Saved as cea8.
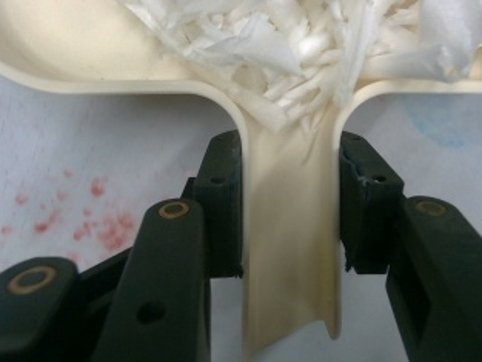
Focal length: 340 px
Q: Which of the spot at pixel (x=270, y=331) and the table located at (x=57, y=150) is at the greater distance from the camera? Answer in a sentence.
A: My answer is the table located at (x=57, y=150).
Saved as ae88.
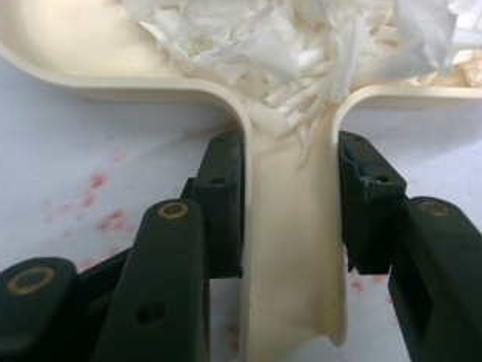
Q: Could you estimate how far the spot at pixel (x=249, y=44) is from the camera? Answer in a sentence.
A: It's about 8.9 cm away.
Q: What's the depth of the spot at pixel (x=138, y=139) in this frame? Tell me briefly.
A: Roughly 11.4 cm from the viewpoint.
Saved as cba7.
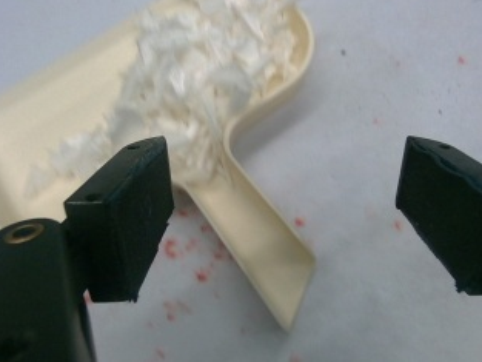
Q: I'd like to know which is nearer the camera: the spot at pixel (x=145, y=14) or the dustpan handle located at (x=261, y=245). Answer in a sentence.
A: The dustpan handle located at (x=261, y=245) is nearer the lens.
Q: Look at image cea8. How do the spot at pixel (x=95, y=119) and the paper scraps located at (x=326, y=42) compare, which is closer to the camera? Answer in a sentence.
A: I'd say the paper scraps located at (x=326, y=42).
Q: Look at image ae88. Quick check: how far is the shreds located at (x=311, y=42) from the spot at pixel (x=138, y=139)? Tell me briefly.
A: About 6.3 cm apart.
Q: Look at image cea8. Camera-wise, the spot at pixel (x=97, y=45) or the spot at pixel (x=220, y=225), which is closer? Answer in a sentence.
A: It looks like the spot at pixel (x=220, y=225) is nearer.
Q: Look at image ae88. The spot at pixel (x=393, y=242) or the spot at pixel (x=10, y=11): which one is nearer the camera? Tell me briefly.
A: The spot at pixel (x=393, y=242).
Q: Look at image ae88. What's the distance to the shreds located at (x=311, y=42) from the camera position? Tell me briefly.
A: Depth: 9.2 cm.
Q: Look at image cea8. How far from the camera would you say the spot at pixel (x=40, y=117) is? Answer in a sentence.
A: The depth is 11.5 cm.
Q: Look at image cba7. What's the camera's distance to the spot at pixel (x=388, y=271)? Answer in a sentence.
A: Its depth is about 14.4 cm.
